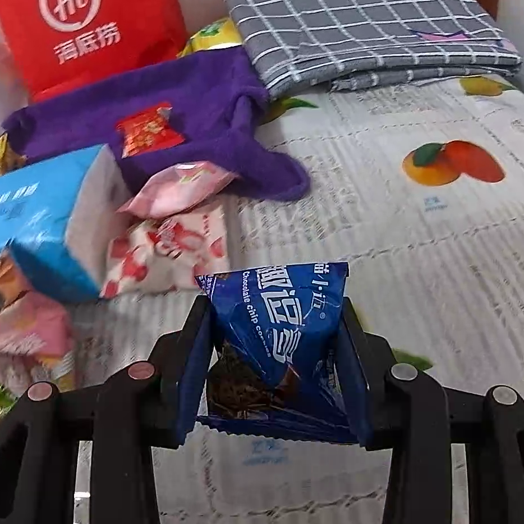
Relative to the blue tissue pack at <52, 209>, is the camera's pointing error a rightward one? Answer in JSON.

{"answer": "yes"}

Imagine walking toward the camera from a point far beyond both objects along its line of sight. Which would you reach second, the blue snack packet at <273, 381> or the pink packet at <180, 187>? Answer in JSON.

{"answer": "the blue snack packet"}

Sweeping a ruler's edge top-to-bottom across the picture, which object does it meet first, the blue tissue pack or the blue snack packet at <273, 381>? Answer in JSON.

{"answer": "the blue tissue pack"}

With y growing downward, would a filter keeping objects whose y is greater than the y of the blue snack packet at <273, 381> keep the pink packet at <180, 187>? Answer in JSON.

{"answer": "no"}

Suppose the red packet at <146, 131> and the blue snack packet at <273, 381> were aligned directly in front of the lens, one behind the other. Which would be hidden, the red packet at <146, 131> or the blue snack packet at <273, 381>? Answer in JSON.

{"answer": "the red packet"}

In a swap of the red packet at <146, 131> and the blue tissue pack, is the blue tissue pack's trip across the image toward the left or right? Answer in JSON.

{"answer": "right"}

